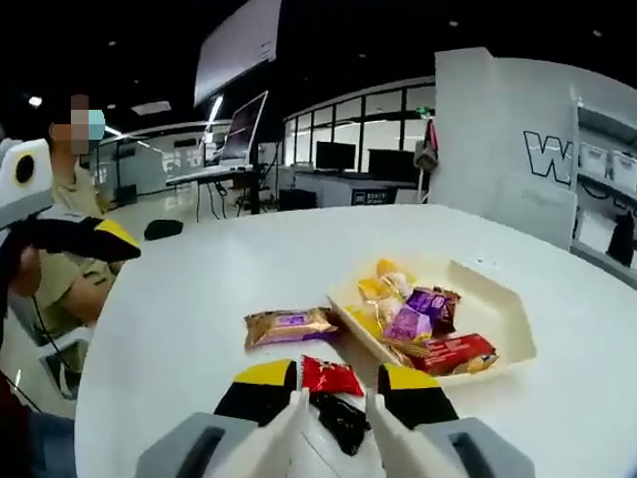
lens-to-point at 394,92 distance	129.9 inches
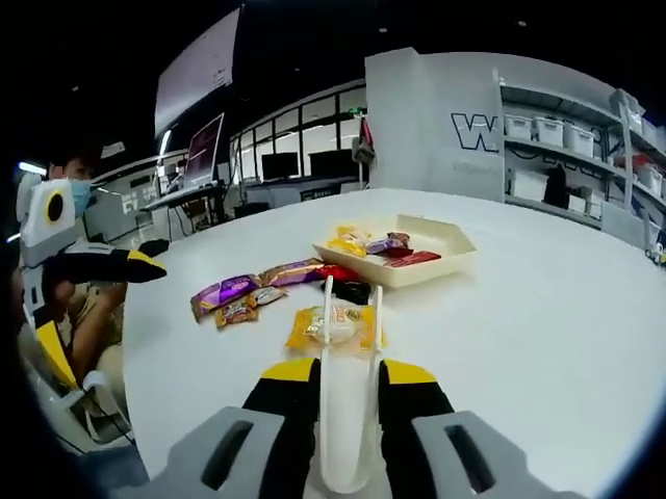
lens-to-point at 244,329 distance	6.9 inches
